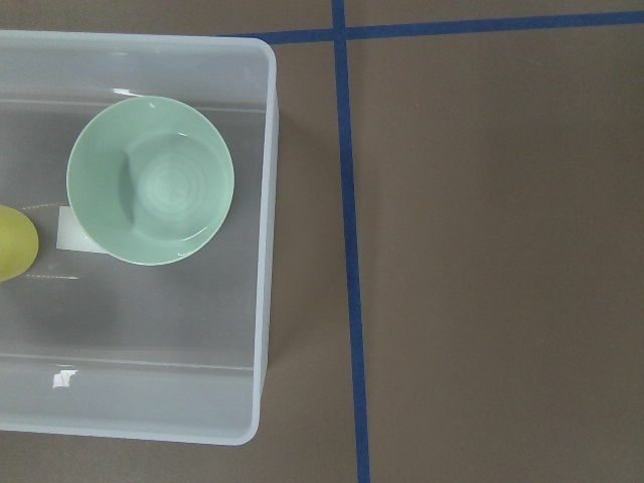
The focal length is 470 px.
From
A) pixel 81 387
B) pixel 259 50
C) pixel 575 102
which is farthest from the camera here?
pixel 575 102

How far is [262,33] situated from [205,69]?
3.27 inches

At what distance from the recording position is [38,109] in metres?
0.374

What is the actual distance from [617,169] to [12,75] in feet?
1.532

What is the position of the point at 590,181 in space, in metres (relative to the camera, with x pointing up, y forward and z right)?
(0.049, 0.368, 0.211)

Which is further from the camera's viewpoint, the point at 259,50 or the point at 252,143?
the point at 252,143

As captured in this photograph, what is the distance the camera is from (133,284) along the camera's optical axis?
37.5cm

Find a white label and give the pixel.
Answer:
(69, 228)

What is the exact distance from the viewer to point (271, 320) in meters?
0.374

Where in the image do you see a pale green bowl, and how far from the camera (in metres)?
(151,181), 0.372 metres

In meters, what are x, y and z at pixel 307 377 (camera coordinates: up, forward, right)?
(-0.107, 0.374, -0.012)

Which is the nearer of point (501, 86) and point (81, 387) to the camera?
point (81, 387)

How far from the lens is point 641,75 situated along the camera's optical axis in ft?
1.202

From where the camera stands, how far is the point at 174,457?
376mm

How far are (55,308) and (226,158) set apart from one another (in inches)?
7.38

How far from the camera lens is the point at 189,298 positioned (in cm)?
37.4

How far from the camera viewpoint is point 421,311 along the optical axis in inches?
14.64

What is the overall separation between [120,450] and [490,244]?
339mm

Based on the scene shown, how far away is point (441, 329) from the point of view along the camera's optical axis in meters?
0.372
